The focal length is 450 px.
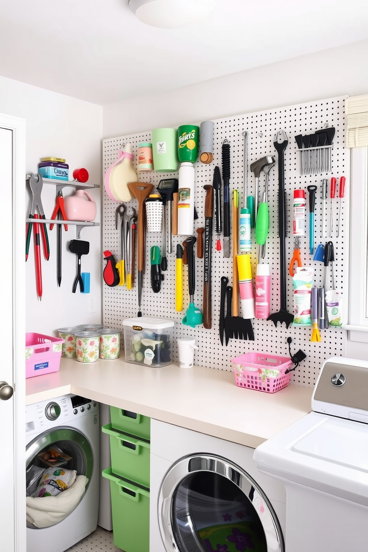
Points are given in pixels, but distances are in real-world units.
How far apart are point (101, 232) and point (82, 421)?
47.1 inches

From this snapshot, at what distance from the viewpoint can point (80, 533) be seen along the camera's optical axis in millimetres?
2363

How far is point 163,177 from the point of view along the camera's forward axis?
2.60 meters

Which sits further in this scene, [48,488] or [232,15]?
[48,488]

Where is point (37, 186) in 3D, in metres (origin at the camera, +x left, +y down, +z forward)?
(0.79, -0.48, 2.46)

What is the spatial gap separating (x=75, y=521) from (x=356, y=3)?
2616mm

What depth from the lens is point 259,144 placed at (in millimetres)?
2207

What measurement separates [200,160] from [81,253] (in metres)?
0.94

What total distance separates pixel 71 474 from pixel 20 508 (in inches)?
20.5

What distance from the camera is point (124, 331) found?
2.56m

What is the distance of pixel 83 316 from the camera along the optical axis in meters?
2.86

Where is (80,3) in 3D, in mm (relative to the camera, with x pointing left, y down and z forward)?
(376, -988, 1645)

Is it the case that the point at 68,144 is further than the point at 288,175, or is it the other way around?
the point at 68,144

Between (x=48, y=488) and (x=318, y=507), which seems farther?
(x=48, y=488)

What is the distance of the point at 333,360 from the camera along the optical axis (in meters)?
1.78

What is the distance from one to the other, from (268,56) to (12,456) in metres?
2.04

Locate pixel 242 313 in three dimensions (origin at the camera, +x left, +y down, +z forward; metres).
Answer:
(-0.29, 0.18, 2.25)

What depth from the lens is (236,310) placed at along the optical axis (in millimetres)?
2266

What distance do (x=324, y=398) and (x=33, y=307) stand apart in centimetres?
166

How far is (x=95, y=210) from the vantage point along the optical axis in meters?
2.73

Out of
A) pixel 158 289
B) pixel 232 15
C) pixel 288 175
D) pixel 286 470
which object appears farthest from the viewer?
pixel 158 289

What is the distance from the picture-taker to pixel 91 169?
2.88m

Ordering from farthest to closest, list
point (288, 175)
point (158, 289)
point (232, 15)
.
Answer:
point (158, 289) > point (288, 175) > point (232, 15)
